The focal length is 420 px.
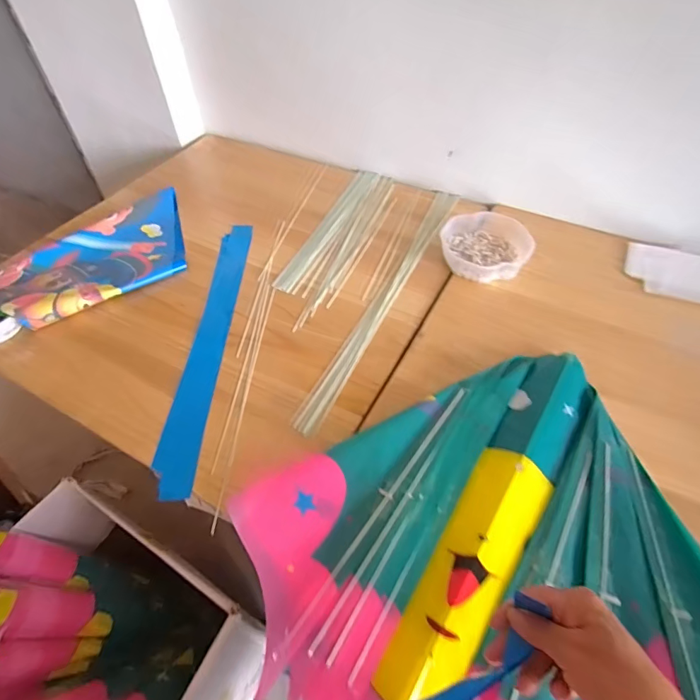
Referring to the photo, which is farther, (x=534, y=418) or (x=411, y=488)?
(x=534, y=418)

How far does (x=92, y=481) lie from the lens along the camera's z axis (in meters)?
1.066

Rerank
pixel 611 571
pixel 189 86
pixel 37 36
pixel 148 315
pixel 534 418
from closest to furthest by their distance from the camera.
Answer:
1. pixel 611 571
2. pixel 534 418
3. pixel 148 315
4. pixel 189 86
5. pixel 37 36

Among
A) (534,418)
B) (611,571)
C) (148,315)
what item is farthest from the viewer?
(148,315)

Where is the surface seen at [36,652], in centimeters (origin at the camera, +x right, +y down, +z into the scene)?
(-36.8, 35.4, 49.4)

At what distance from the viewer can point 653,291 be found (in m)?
0.715

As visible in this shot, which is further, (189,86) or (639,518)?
(189,86)

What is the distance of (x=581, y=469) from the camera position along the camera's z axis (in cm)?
50.8

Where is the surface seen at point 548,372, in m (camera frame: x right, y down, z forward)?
(0.277, 0.032, 0.589)

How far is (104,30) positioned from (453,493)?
1569mm

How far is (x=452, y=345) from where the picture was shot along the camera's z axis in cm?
65.4

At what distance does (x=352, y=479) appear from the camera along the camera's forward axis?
0.506 metres

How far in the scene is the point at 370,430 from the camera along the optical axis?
54.6 centimetres

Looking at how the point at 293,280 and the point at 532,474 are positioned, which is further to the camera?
the point at 293,280

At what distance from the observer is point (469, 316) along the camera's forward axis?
0.696 metres

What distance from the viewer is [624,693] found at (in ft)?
0.839

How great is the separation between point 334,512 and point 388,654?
144 mm

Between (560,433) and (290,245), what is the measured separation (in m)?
0.574

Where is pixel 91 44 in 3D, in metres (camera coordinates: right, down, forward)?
(-0.762, -0.899, 1.243)

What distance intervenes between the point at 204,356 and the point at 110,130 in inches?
46.01

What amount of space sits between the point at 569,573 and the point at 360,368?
0.354 metres

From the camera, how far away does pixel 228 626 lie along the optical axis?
0.513m

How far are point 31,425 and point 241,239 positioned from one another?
2.532 ft
